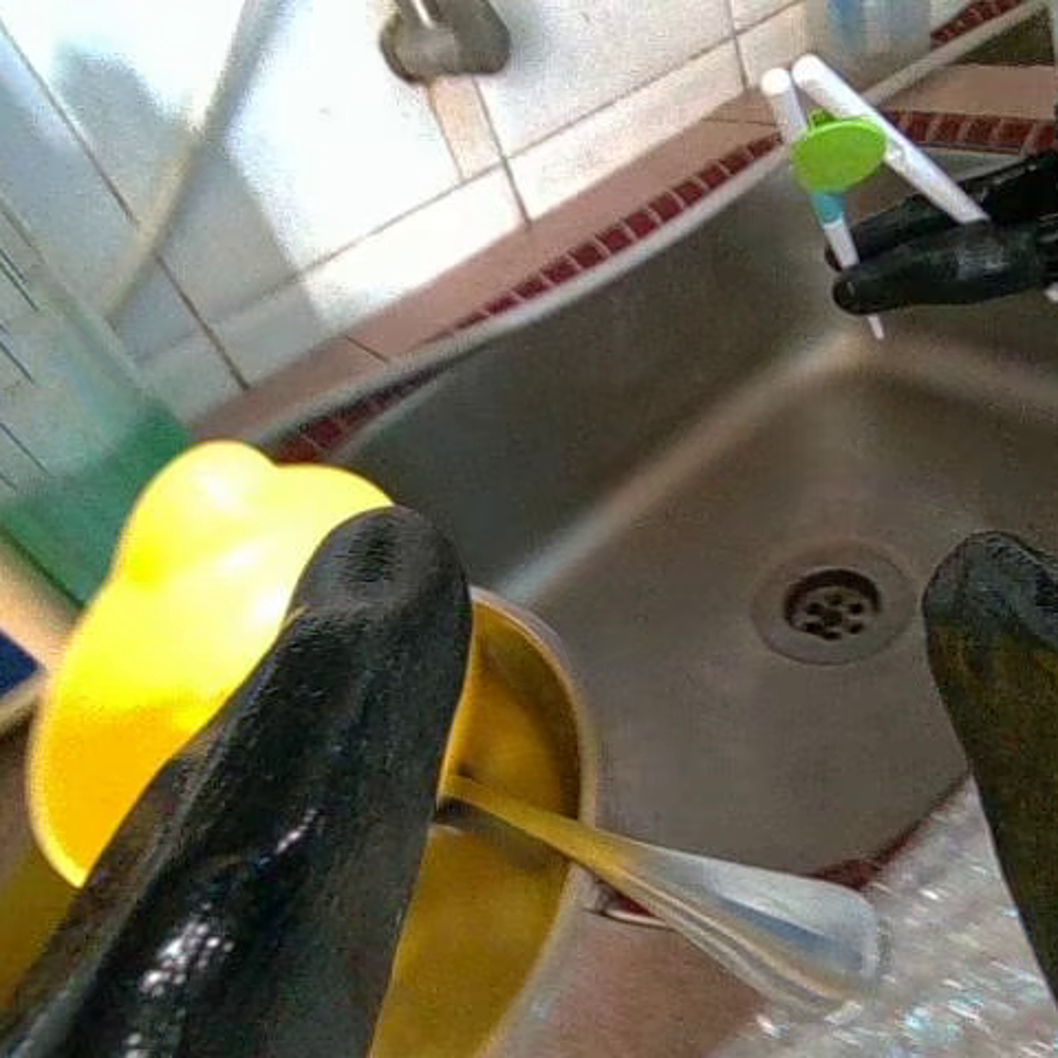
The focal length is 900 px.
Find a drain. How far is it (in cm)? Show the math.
Location: (838, 600)
Opposite edges: (771, 646), (894, 564)
Size in pixels = sqrt((894 - 771)**2 + (646 - 564)**2) = 148 px
Real size ~ 8.3 cm
Depth = focal length * real size / size in pixels = 900 * 8.3 / 148 = 50.5 cm
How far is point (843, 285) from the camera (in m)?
0.288
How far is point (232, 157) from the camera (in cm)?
43.1
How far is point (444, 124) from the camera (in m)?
0.492
